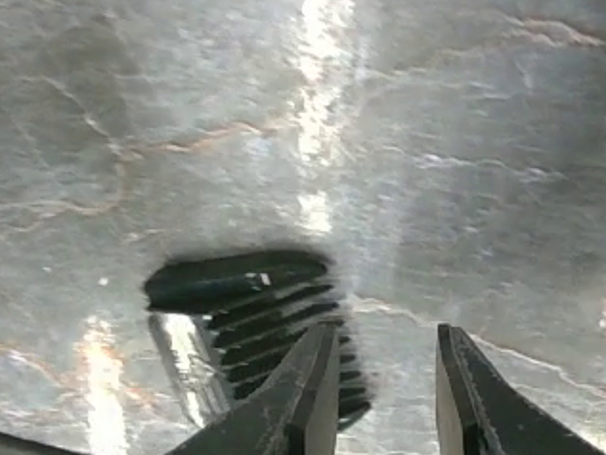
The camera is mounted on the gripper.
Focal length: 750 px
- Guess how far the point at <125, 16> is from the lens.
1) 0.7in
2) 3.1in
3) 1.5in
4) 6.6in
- 4)
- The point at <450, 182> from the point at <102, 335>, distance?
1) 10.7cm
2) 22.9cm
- 1)
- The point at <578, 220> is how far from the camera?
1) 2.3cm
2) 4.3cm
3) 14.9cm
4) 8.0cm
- 3)
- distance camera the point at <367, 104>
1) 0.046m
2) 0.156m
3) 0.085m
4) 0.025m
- 2)
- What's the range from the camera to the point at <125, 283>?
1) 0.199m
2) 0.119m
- 1)
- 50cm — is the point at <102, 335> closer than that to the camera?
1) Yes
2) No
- 1)
